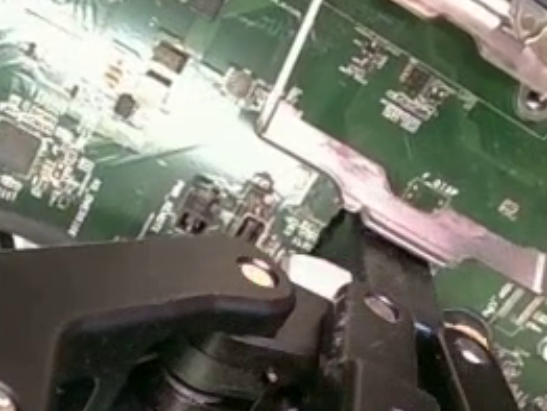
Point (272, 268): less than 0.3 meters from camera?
Yes.

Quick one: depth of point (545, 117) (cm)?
19.3

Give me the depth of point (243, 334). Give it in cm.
11.4

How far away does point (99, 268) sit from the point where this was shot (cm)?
9.9

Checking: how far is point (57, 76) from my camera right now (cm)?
19.8

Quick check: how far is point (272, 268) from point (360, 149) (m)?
0.081

